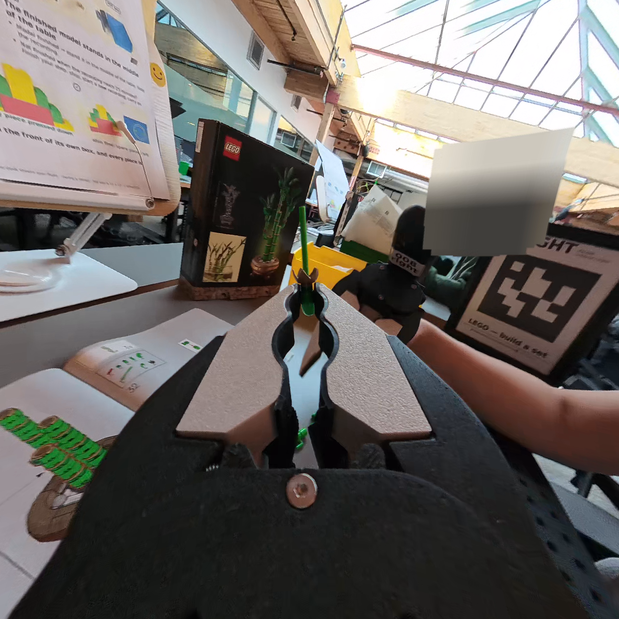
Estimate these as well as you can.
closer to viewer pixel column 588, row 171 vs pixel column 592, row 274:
pixel column 592, row 274
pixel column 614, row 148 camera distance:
173.9 inches
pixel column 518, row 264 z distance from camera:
22.2 inches
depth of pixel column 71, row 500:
6.5 inches
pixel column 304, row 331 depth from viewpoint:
18.6 inches
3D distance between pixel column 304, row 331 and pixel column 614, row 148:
279.1 inches
